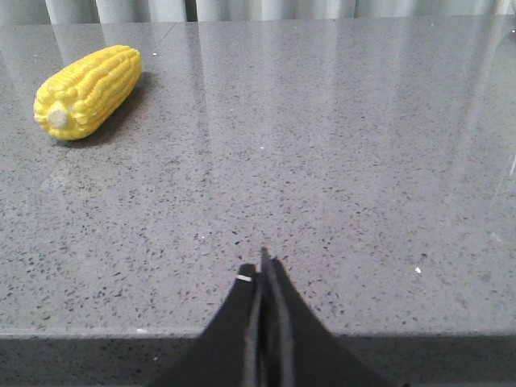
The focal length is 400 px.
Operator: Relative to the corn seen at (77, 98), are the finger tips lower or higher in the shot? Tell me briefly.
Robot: In the shot, the finger tips appear lower than the corn seen at (77, 98).
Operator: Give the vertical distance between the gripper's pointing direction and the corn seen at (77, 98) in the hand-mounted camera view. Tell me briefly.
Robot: Looks like 0.026 m up.
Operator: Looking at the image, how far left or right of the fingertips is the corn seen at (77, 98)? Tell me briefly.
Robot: Around 0.135 m left.
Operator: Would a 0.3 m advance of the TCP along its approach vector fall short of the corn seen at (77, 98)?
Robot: No.
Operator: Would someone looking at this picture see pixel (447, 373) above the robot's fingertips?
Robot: No.
